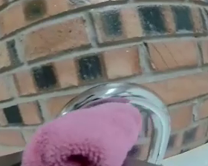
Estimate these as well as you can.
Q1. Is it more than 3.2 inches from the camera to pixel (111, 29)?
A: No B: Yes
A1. B

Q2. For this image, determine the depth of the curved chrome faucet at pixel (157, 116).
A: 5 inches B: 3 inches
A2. A

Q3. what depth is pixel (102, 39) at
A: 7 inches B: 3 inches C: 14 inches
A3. A

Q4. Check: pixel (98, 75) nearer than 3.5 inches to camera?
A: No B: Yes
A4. A

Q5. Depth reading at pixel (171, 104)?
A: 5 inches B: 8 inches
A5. B

